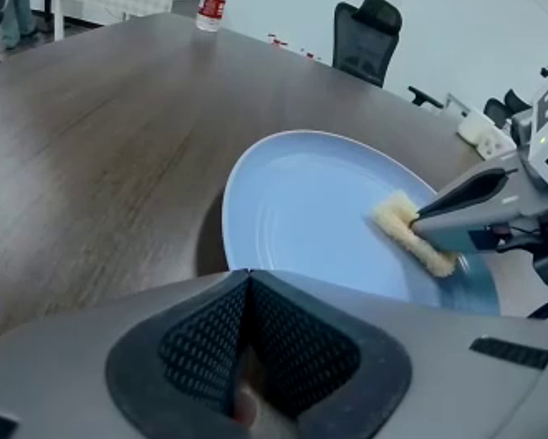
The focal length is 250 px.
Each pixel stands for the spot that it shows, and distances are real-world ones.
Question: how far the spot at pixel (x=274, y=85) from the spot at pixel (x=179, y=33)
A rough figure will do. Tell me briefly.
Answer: 274 mm or so.

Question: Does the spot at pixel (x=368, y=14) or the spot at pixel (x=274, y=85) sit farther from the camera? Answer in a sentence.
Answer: The spot at pixel (x=368, y=14) is further away.

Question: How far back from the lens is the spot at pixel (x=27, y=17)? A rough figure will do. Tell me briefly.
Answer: Approximately 1358 mm.

